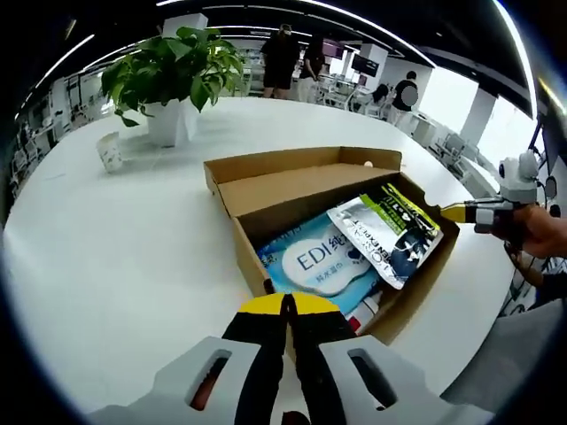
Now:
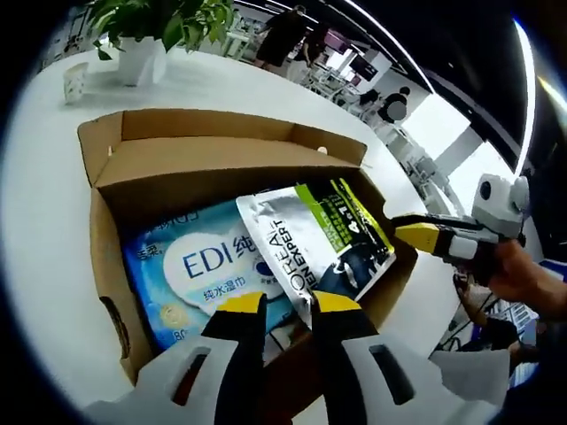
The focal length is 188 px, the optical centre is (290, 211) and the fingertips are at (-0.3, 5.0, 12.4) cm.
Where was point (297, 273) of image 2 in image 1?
[375, 251]
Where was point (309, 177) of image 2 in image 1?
[366, 187]
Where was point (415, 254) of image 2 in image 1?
[457, 228]
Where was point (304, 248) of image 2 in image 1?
[376, 235]
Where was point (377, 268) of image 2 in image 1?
[429, 243]
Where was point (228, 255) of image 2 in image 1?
[327, 250]
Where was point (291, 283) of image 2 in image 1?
[373, 259]
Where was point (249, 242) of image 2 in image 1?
[339, 239]
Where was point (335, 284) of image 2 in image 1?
[401, 257]
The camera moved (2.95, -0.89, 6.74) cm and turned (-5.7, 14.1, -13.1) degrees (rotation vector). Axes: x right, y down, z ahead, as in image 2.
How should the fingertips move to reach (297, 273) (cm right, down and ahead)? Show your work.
Same point in image 1: (375, 251)
Lens distortion: too large to triangulate
Estimated depth ≈ 13.1 cm
Right of the camera ≈ 0.5 cm
Down from the camera ≈ 4.5 cm
Offset = (right, down, depth) - fingertips = (0.5, 4.5, 13.1) - (-0.3, 5.0, 12.4) = (0.8, -0.5, 0.7) cm
Between the fingers? maybe
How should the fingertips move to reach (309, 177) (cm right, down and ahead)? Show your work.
Same point in image 1: (366, 187)
Lens distortion: too large to triangulate
Estimated depth ≈ 19.7 cm
Right of the camera = (x - centre x) × depth / focal length = (309 - 290) × 19.7 / 188 = 2.0 cm
Down from the camera = (y - centre y) × depth / focal length = (177 - 211) × 19.7 / 188 = -3.6 cm
Offset = (right, down, depth) - fingertips = (2.0, -3.6, 19.7) - (-0.3, 5.0, 12.4) = (2.3, -8.6, 7.3) cm
Between the fingers? no
